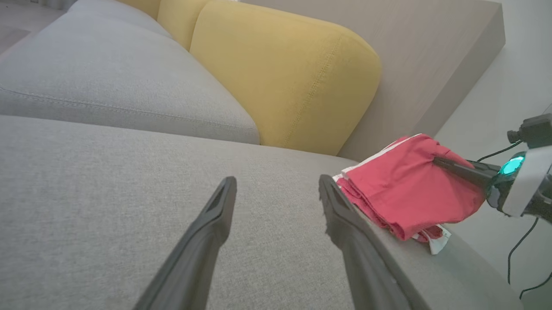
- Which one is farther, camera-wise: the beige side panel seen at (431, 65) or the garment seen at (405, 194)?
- the beige side panel
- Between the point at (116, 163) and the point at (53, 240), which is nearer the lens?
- the point at (53, 240)
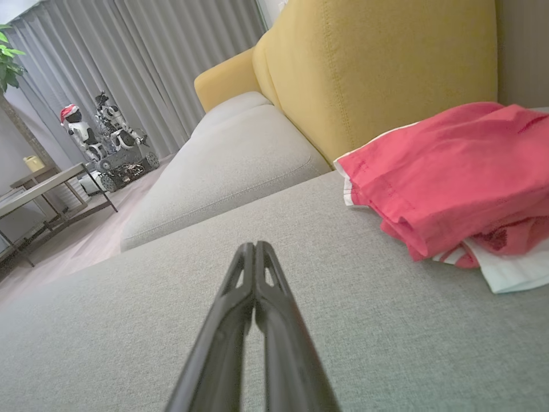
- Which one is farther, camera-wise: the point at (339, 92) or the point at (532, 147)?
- the point at (339, 92)
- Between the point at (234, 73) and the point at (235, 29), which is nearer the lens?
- the point at (234, 73)
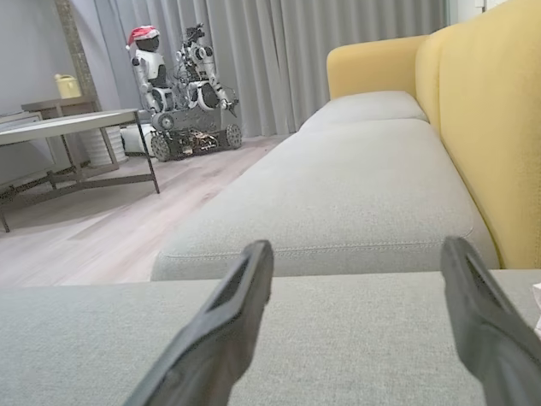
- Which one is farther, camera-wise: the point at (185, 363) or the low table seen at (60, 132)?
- the low table seen at (60, 132)
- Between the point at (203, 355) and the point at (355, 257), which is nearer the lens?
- the point at (203, 355)
